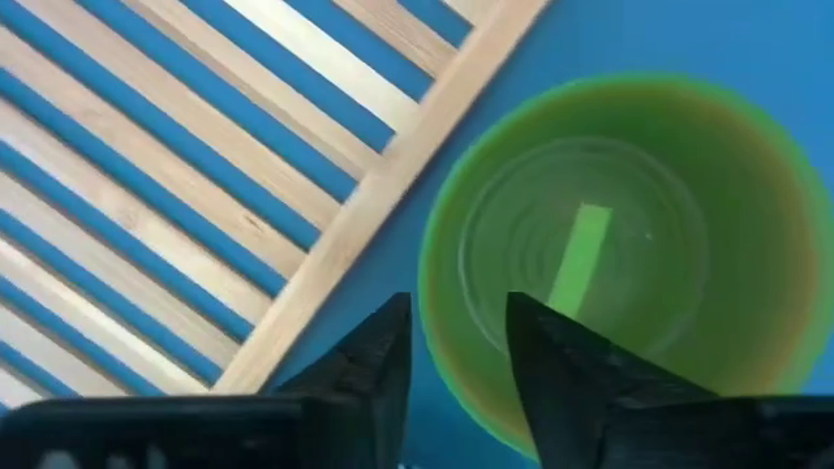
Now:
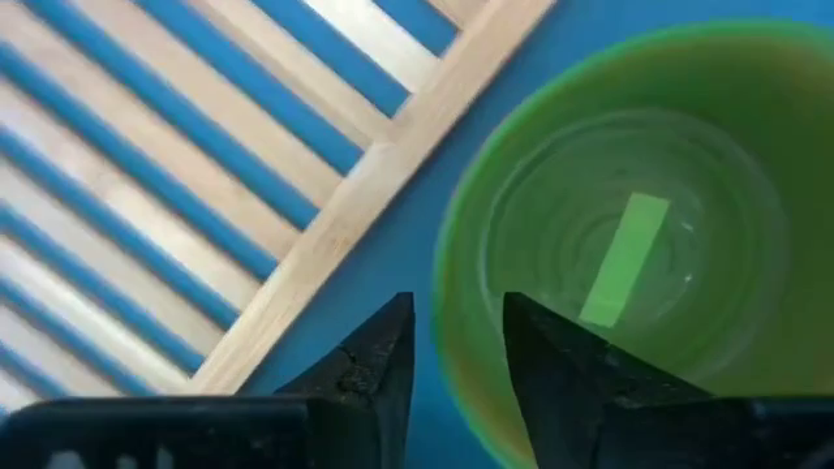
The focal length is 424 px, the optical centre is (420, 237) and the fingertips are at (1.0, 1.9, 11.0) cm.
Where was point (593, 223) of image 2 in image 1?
[551, 231]
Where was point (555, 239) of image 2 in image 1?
[524, 248]
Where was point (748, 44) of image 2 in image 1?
[657, 87]
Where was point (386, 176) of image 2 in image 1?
[378, 202]
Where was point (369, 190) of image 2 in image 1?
[364, 215]
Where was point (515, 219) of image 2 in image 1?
[488, 233]
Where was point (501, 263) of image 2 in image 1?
[477, 268]
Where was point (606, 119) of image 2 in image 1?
[555, 144]
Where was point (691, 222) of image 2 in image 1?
[631, 227]
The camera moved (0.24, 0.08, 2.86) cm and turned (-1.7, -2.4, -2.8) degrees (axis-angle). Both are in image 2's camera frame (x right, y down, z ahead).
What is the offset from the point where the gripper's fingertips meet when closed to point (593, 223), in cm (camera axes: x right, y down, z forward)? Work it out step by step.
Match in image 1: (551, 231)
Lens distortion: small
Corrected for the turn = (551, 231) rotated by (1.7, 2.4, 2.8) degrees = (571, 225)
Disparity in x = 571 - 593 = -22 px
Pixels from centre = 571 - 420 = 151 px
Depth = (focal length × move right - pixels from centre × move ahead) / disparity = (424 × 0.24 - 151 × 2.86) / (-22) = (101.76 - 431.86) / (-22) = -330.1 / (-22) = 15.0 cm
Right of the camera = (x - centre x) × depth / focal length = (593 - 420) × 15.0 / 424 = 6.1 cm
Down from the camera = (y - centre y) × depth / focal length = (223 - 237) × 15.0 / 424 = -0.5 cm
Offset = (right, down, depth) - fingertips = (6.1, -0.5, 15.0) - (1.0, 1.9, 11.0) = (5.1, -2.4, 4.0) cm
Is that point where the fingertips would close? no
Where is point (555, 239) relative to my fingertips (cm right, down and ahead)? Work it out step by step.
Match in image 1: (524, 248)
Lens distortion: small, but the point shifts too little to triangulate reliably
Depth by eye ≈ 14.6 cm
Right of the camera = (x - centre x) × depth / focal length = (555 - 420) × 14.6 / 424 = 4.6 cm
Down from the camera = (y - centre y) × depth / focal length = (239 - 237) × 14.6 / 424 = 0.1 cm
Offset = (right, down, depth) - fingertips = (4.6, 0.1, 14.6) - (1.0, 1.9, 11.0) = (3.6, -1.8, 3.6) cm
Is that point where the fingertips would close? no
